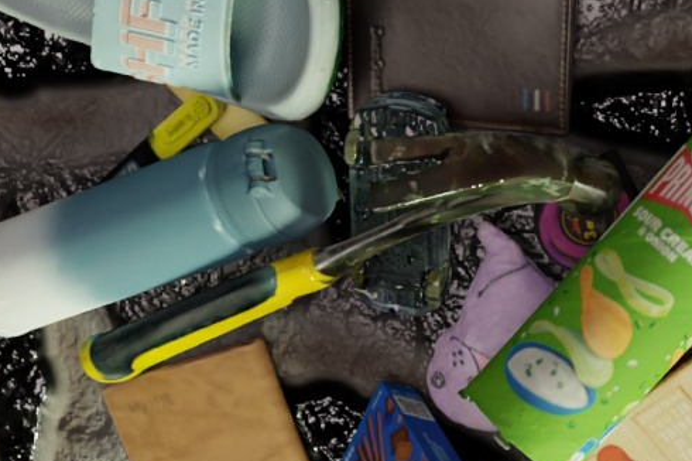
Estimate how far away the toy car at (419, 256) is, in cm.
68.5
